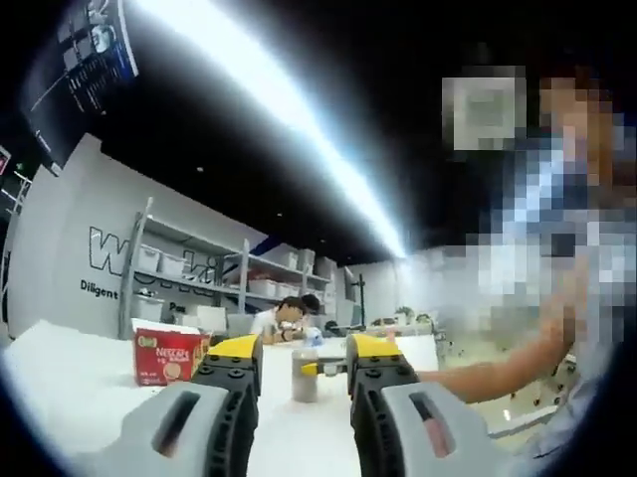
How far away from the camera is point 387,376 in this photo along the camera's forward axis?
0.202ft

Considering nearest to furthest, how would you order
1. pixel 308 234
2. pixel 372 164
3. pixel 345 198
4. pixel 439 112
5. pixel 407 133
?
pixel 439 112 → pixel 407 133 → pixel 372 164 → pixel 345 198 → pixel 308 234

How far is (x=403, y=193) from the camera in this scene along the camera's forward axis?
9.514 ft

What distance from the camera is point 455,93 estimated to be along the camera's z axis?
114.0cm

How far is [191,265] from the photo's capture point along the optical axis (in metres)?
2.654

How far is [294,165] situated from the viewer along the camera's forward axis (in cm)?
245.6

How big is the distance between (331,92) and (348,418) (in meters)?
2.089

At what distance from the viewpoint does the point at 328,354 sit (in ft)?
3.871

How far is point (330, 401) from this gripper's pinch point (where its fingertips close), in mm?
509

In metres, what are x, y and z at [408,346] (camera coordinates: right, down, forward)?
(0.662, 0.723, 1.210)

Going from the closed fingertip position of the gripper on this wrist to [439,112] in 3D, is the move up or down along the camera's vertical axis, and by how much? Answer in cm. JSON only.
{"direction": "up", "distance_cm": 134.8}

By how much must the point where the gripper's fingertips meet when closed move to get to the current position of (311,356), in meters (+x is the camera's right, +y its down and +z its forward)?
(-0.001, 0.256, 0.378)

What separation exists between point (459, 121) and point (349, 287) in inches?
83.72

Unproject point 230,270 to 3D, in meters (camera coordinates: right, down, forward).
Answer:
(-1.321, 0.474, 3.193)

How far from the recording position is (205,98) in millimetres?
1439

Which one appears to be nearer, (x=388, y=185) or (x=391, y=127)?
(x=391, y=127)

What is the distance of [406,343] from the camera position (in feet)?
4.374

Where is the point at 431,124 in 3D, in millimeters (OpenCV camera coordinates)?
(1255, -1231, 1706)

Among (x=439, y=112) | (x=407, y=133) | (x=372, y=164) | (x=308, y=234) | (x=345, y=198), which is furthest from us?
(x=308, y=234)

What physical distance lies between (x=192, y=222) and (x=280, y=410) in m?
3.023

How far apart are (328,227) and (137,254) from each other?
318.3 cm

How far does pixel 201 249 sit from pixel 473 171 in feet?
13.199

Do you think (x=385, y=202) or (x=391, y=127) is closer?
(x=391, y=127)

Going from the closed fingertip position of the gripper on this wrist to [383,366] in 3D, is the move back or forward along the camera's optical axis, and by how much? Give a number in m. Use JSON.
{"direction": "back", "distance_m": 0.055}

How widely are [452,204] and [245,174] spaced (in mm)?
3301

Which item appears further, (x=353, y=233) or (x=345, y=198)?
(x=353, y=233)

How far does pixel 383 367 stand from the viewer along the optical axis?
0.068m
